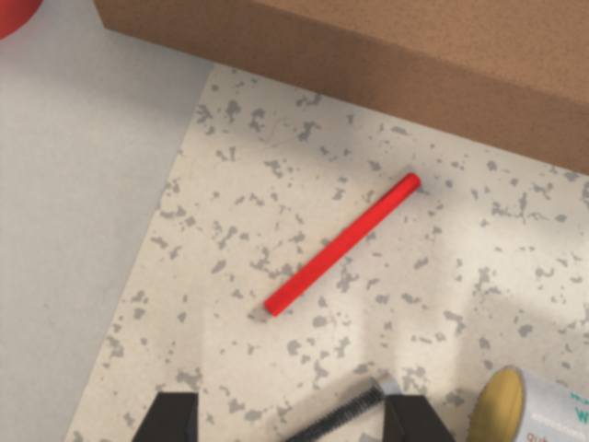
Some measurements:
Can you confirm the bolt lies to the right of the end effector? Reply YES or NO. YES
Is the driver bit at a distance of less than 3 centimetres from the tips of the gripper fingers? Reply YES or NO. NO
Find which of the spot at pixel (x=143, y=73) and the spot at pixel (x=529, y=275) is closer to the robot's fingertips. the spot at pixel (x=529, y=275)
I need to center on the spot at pixel (x=579, y=127). Shift left or right? right
in gripper frame, up/down to the spot at pixel (x=579, y=127), in centimeters? up: 7.8 centimetres
How far ahead of your fingertips is the bolt, counting only the way the gripper faces, in centimeters? around 1.8 centimetres
